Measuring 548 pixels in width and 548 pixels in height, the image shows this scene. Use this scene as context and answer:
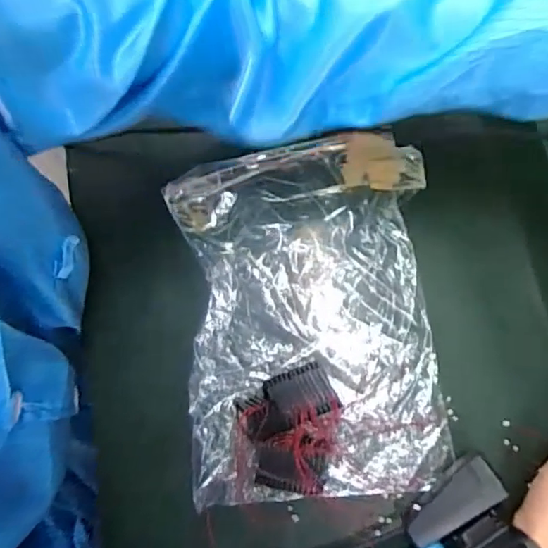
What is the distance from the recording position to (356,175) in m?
0.443

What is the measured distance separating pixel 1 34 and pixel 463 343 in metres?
0.366

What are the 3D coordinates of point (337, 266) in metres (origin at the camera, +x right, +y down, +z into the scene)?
(0.049, -0.006, 0.426)

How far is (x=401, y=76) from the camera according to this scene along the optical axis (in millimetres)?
319

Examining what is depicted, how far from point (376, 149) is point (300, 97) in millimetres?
126

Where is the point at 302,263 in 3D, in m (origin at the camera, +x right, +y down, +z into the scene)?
(0.022, -0.008, 0.428)

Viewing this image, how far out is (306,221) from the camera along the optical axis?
17.24 inches

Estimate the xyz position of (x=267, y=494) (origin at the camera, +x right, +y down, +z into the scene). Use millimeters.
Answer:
(-5, 159, 395)

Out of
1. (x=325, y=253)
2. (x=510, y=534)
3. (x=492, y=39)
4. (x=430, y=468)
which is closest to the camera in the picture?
(x=492, y=39)

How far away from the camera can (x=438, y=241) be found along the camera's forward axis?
1.477ft

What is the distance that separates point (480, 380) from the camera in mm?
411

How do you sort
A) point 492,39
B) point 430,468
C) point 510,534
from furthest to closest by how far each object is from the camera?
1. point 430,468
2. point 510,534
3. point 492,39

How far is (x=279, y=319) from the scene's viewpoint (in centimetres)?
42.3

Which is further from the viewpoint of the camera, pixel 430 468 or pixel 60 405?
pixel 430 468

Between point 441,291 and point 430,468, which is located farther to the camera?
point 441,291

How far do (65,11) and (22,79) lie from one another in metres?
0.039

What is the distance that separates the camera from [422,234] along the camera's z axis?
45.5cm

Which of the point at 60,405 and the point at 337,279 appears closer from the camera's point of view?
the point at 60,405

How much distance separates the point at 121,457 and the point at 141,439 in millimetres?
22

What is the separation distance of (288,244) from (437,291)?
0.426 feet

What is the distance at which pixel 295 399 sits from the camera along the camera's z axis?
1.273 ft

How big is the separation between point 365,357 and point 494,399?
9.8cm

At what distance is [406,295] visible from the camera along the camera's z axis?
0.417m
